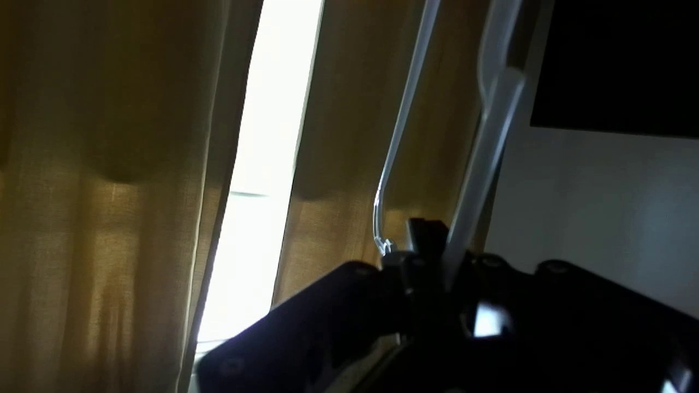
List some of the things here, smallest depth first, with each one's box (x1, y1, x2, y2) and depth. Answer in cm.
1. brown curtain: [0, 0, 262, 393], 92.9 cm
2. brown curtain: [274, 0, 538, 391], 120.8 cm
3. bright window: [197, 0, 322, 355], 120.9 cm
4. black television screen: [530, 0, 699, 138], 142.0 cm

